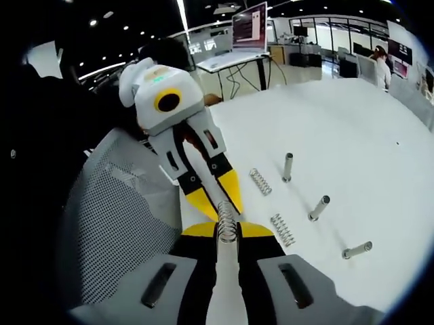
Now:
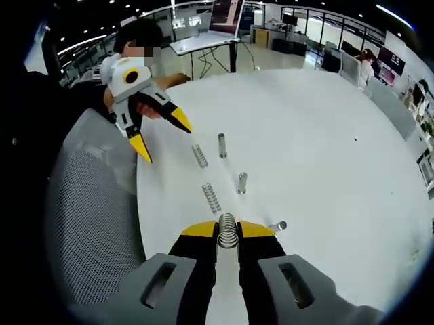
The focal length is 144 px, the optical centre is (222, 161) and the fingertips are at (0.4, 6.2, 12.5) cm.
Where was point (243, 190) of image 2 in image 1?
[315, 216]
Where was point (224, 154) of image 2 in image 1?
[287, 177]
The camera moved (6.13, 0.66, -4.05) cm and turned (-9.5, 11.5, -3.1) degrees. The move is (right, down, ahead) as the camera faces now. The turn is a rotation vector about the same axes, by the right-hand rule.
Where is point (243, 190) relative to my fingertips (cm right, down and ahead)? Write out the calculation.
In image 1: (315, 216)
Lens distortion: too large to triangulate
Depth by eye ≈ 23.3 cm
Right of the camera ≈ 3.5 cm
Down from the camera ≈ 4.9 cm
From the fingertips = (right, down, depth) - fingertips = (3.5, 4.9, 23.3) - (0.4, 6.2, 12.5) = (3.1, -1.3, 10.8) cm
Between the fingers? no
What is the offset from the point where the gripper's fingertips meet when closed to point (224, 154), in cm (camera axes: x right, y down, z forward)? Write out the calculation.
In image 1: (287, 177)
Lens distortion: too large to triangulate
Depth by eye ≈ 28.0 cm
Right of the camera = (x - centre x) · depth / focal length = (224 - 222) · 28.0 / 144 = 0.4 cm
Down from the camera = (y - centre y) · depth / focal length = (154 - 161) · 28.0 / 144 = -1.4 cm
From the fingertips = (right, down, depth) - fingertips = (0.4, -1.4, 28.0) - (0.4, 6.2, 12.5) = (0.0, -7.6, 15.5) cm
Between the fingers? no
